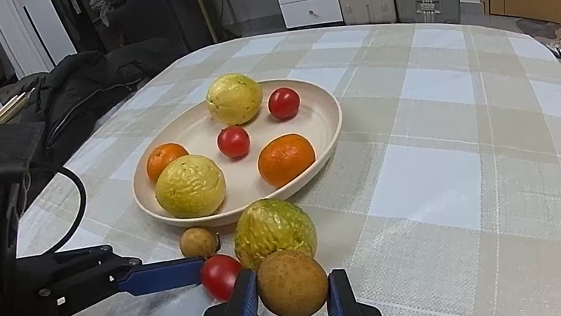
Q1. Of the two, the plate and the orange located at column 285, row 155, which is closest to the camera?
A1. the orange

Q2. the orange located at column 285, row 155 how wide
Round it. Spell it out.
A2. four centimetres

Q3. So how far is the plate located at column 317, row 119 from the orange located at column 285, row 155? Round it. Spell it out.
A3. nine centimetres

